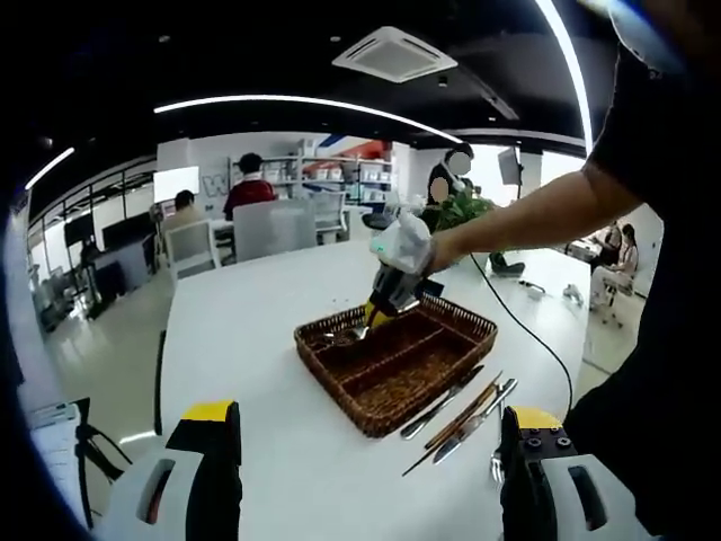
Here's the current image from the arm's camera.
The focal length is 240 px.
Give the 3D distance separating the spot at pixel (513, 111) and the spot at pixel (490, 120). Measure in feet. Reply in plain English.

Straight-line distance, the spot at pixel (513, 111) to the spot at pixel (490, 120): 3ft.

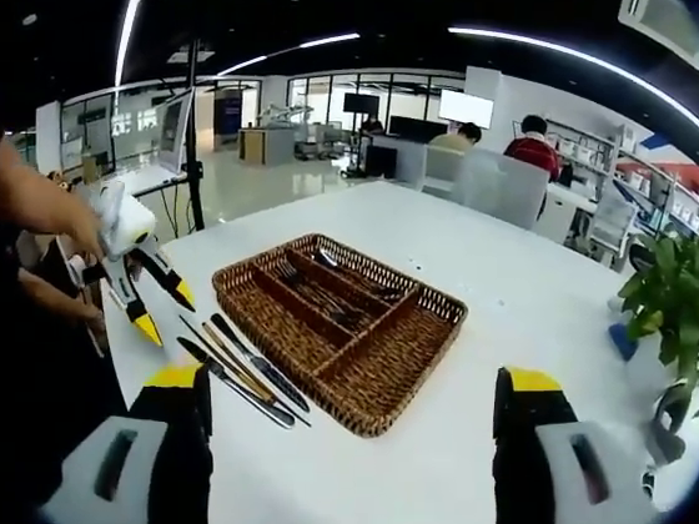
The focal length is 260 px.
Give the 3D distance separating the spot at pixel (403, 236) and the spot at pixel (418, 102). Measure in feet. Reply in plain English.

Straight-line distance, the spot at pixel (403, 236) to the spot at pixel (418, 102): 19ft.

